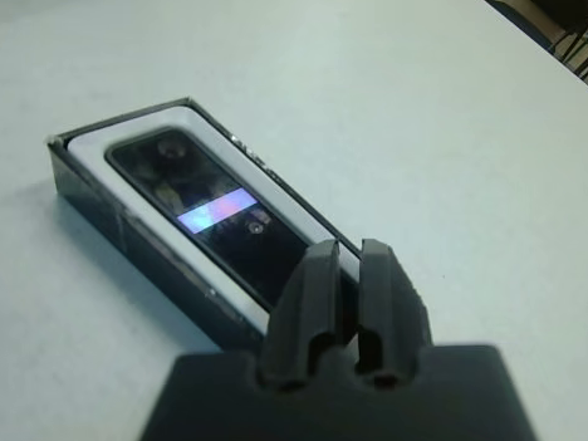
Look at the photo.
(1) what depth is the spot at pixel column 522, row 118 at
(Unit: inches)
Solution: 12.8 inches.
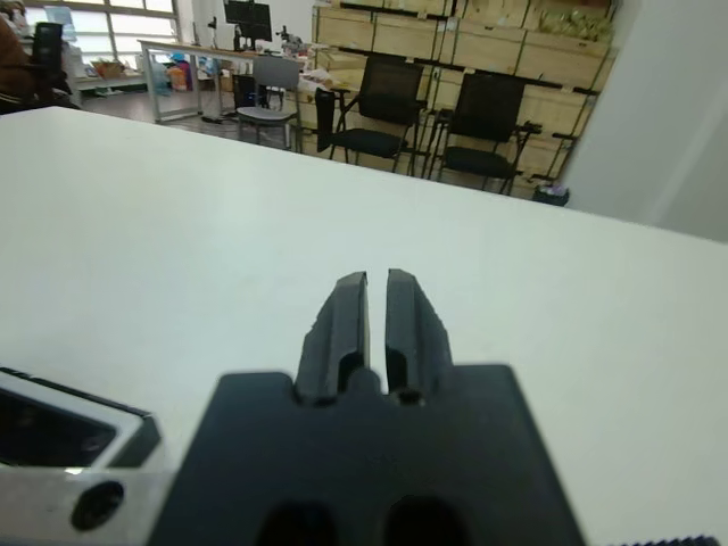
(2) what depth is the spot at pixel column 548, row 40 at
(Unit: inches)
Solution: 93.7 inches.
